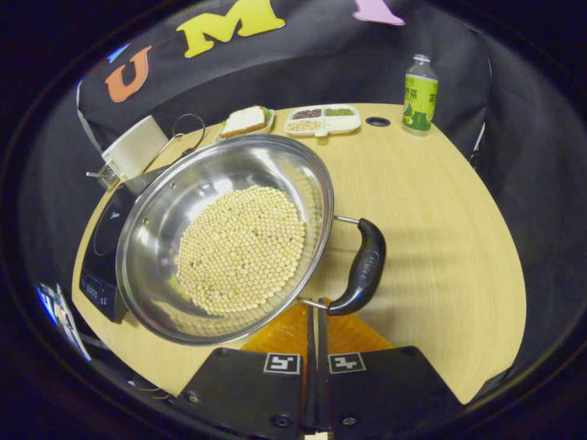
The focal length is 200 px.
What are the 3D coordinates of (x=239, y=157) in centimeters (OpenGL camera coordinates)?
(-7.8, 9.9, -25.9)

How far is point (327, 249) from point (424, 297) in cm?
11.8

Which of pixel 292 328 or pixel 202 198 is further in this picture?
pixel 202 198

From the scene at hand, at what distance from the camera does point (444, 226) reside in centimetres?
18.1

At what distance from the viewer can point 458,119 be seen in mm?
437

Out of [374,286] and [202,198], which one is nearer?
[374,286]

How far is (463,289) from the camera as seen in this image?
0.132m

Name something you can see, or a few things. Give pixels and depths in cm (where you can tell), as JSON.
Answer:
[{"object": "wooden table", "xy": [439, 232], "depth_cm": 17.9}, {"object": "steel pan", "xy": [164, 256], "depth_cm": 23.2}, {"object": "cooktop", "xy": [96, 268]}]

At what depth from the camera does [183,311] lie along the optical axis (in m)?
0.168

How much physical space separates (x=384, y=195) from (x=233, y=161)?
21.3cm

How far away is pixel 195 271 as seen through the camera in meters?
0.213

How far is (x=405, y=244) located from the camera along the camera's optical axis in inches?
7.27

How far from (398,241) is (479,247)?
10.9 centimetres

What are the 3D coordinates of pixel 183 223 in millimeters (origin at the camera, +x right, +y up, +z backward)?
(-165, -5, -262)

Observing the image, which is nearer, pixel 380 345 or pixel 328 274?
pixel 380 345

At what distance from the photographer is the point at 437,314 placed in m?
0.129

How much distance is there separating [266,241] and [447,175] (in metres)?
0.282

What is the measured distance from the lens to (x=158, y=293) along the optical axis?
0.185 m
